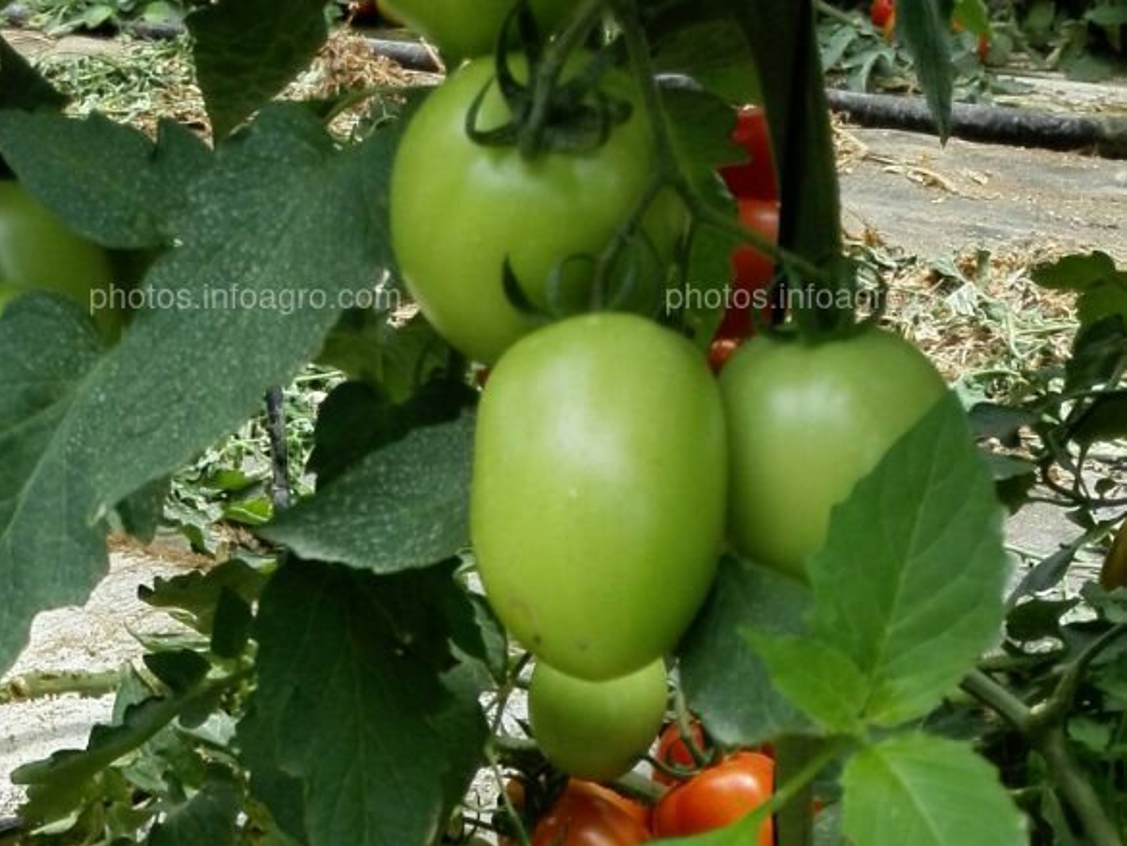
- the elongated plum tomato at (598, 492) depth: 56.3 cm
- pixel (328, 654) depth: 72.3 cm
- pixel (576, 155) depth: 57.8 cm
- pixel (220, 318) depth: 62.9 cm
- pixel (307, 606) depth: 72.4 cm
